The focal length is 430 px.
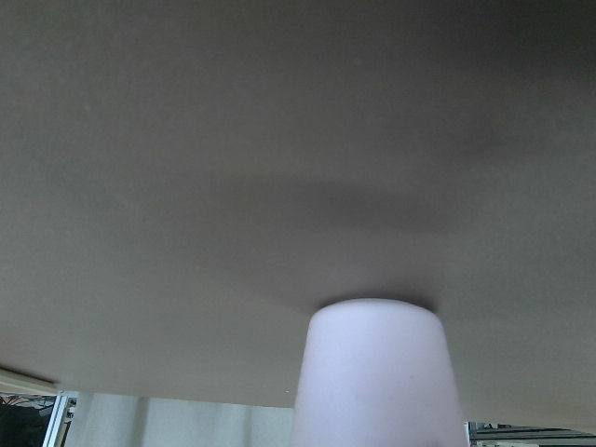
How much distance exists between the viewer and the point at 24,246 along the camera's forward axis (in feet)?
0.49

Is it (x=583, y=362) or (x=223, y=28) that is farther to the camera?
(x=583, y=362)

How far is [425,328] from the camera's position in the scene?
16.8 centimetres

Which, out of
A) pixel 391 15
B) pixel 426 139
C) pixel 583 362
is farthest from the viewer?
pixel 583 362

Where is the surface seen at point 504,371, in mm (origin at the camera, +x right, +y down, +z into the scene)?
(144, 102, 303)

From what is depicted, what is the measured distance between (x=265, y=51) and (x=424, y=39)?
0.02m

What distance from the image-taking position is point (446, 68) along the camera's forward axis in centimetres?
6.9

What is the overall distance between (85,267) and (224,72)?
121 mm

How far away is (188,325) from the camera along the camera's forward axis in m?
0.24

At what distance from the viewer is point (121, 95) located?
79 mm

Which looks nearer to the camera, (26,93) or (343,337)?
(26,93)

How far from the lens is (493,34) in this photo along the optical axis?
63 mm

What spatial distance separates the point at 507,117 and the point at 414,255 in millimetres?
63

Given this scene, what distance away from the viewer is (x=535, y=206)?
4.12 inches

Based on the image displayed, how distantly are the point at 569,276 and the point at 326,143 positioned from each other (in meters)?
0.10

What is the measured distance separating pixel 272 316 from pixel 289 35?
160 millimetres

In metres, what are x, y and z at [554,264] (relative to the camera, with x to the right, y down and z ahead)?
(0.080, 0.012, 0.135)

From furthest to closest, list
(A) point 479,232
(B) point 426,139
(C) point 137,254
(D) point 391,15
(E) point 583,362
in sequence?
1. (E) point 583,362
2. (C) point 137,254
3. (A) point 479,232
4. (B) point 426,139
5. (D) point 391,15

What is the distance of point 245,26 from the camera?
0.07 m

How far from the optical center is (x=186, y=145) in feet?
0.30

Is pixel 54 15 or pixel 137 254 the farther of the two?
pixel 137 254

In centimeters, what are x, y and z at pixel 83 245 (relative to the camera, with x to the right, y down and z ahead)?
(-7.2, 0.6, 14.4)

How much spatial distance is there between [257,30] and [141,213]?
0.236 ft
